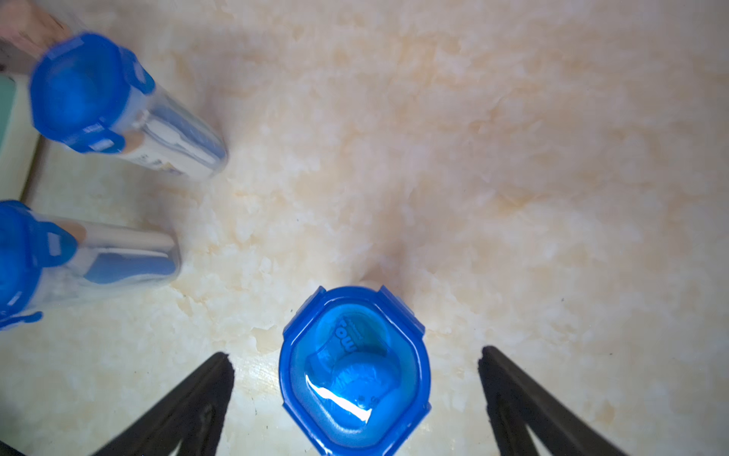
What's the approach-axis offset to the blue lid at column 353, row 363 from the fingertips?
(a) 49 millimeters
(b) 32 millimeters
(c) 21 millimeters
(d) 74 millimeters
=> b
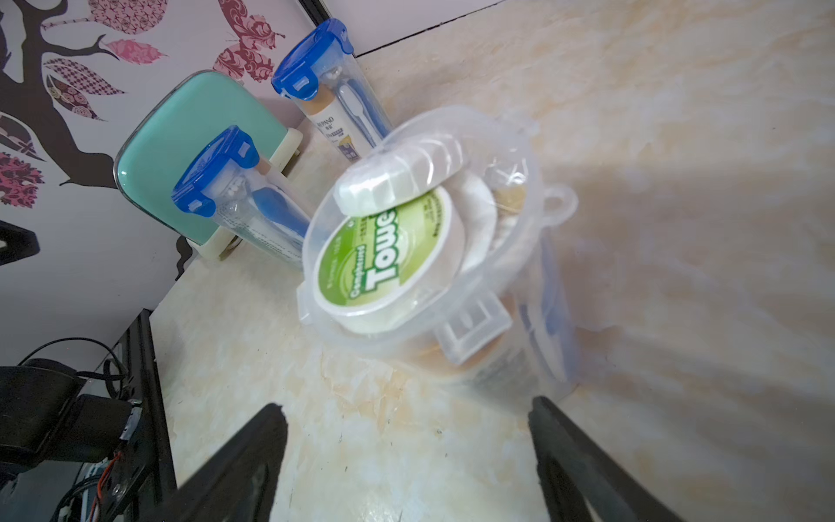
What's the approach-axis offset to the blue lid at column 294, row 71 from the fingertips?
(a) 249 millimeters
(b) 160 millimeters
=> a
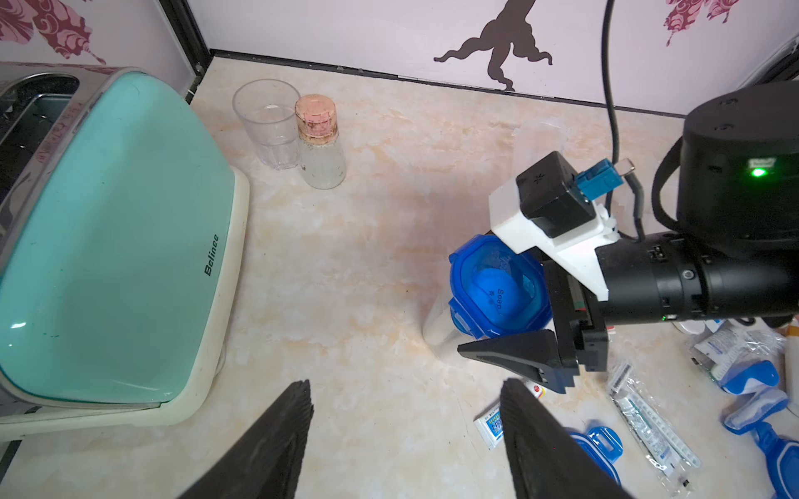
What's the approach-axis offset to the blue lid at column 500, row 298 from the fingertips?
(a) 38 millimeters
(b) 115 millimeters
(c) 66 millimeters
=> b
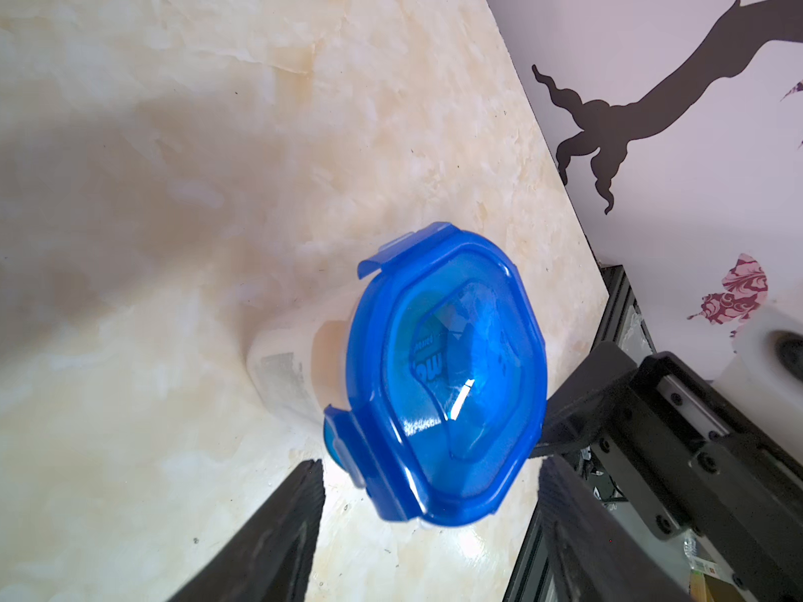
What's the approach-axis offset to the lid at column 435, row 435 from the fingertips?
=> 7 millimeters
